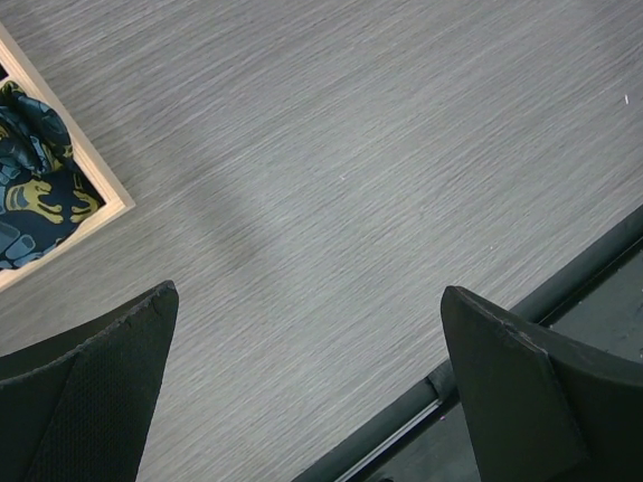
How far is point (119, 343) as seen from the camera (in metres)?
0.102

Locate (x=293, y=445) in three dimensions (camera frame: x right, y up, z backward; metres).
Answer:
(-0.021, -0.153, -0.328)

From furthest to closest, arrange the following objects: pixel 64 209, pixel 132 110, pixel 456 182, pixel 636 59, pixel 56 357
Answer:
pixel 636 59 → pixel 456 182 → pixel 132 110 → pixel 64 209 → pixel 56 357

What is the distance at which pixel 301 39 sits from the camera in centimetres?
30.3

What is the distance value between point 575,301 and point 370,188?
22.7 centimetres

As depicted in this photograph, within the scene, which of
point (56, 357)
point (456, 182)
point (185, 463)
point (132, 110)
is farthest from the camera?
point (456, 182)

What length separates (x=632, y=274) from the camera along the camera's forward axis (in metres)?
0.413

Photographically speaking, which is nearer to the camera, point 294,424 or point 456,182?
point 294,424

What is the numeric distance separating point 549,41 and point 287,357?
1.098ft

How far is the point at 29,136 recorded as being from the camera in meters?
0.200

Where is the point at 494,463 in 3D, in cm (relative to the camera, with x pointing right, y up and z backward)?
(4.3, -5.5, -10.8)

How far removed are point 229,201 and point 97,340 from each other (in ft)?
0.694

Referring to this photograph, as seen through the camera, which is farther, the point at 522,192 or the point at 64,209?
the point at 522,192

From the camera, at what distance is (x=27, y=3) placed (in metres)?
0.254

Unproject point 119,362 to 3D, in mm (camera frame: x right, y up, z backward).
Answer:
(-47, -28, -102)

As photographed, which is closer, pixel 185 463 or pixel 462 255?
pixel 185 463

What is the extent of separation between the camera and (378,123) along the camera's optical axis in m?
0.325

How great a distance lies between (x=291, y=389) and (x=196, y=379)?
0.225ft

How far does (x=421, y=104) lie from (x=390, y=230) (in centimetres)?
9.9

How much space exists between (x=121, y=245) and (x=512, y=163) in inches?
12.06

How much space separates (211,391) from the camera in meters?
0.306

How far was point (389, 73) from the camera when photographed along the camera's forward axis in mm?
324

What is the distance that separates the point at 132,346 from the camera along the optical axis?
11.0 centimetres
